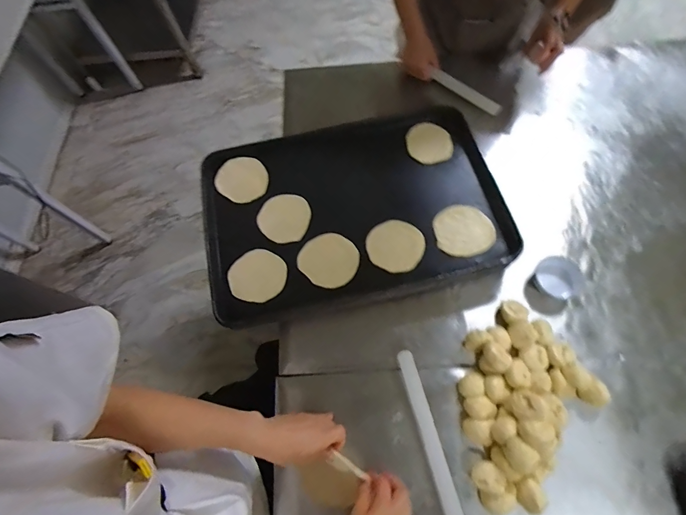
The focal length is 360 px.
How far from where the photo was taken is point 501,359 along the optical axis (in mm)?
625

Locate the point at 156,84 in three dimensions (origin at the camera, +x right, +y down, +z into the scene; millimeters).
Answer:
(-971, -899, 1866)

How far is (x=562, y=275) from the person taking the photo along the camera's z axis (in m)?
0.71

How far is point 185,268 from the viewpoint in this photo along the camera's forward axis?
151.7 cm

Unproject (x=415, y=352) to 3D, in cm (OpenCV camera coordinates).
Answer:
(13.6, 17.8, 68.4)

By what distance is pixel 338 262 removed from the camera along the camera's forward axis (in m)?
0.70

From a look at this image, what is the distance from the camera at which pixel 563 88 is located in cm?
91.6

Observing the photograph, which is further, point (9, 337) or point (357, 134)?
point (357, 134)

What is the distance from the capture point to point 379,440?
637mm

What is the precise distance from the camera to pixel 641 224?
0.76 metres

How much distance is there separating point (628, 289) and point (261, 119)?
160.1 centimetres

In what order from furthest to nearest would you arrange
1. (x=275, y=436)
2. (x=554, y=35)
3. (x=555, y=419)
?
(x=554, y=35) > (x=555, y=419) > (x=275, y=436)

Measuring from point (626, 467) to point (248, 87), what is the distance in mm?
1949

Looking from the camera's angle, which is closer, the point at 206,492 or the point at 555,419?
the point at 206,492

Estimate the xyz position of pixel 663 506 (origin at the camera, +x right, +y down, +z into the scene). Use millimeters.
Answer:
(508, 395, 587)

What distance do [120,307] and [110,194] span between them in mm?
533

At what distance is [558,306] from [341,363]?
42.8 cm

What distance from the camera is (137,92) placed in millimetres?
1808

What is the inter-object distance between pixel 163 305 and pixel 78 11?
117.2 cm

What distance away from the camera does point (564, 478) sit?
2.021ft

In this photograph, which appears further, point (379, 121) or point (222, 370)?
point (222, 370)

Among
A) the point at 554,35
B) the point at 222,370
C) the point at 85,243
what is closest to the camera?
the point at 554,35

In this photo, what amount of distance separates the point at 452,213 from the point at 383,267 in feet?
0.59
